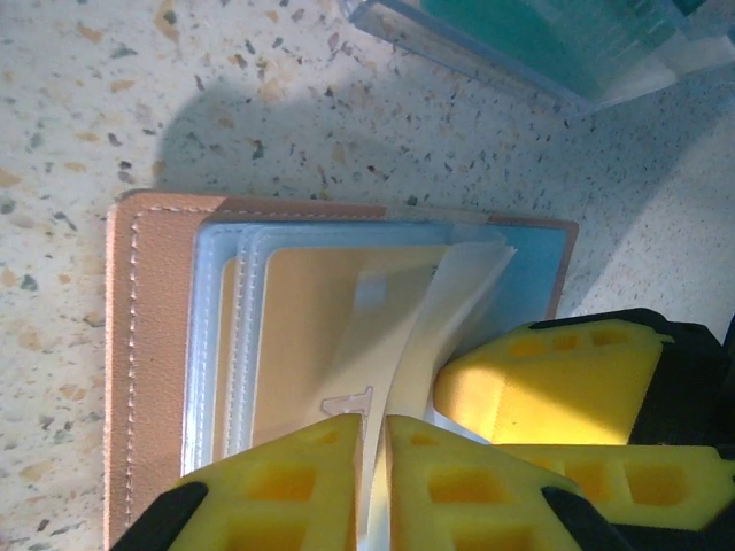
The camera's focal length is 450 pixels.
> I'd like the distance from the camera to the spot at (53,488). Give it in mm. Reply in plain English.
The depth is 80 mm.
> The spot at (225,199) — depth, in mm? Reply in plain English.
About 79 mm from the camera.
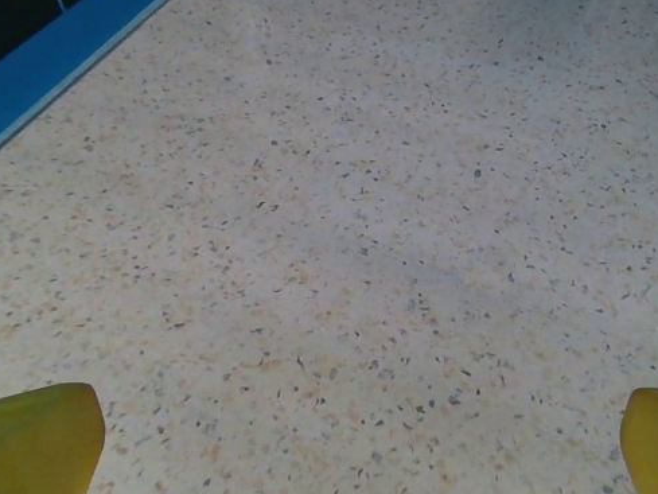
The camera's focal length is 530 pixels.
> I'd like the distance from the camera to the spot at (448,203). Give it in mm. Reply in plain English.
The depth is 233 mm.
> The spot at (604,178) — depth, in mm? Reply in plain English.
About 240 mm from the camera.
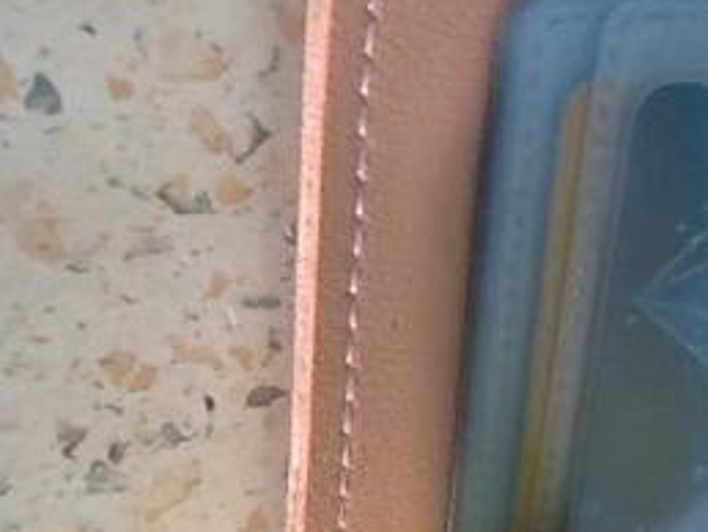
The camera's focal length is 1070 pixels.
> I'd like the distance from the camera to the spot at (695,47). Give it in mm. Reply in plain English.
The depth is 80 mm.
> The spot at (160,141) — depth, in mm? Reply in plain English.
About 75 mm from the camera.
